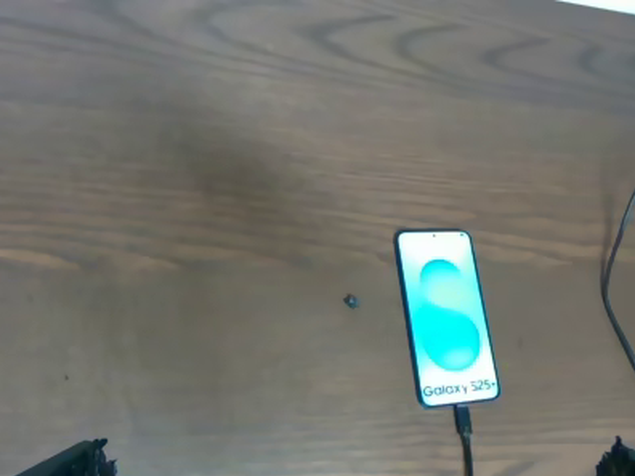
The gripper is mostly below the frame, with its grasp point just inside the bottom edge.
### Please report the left/right offset of the phone from the gripper.
Right by 77 mm.

### How much reach is still needed along the approach axis to get level with the phone?
341 mm.

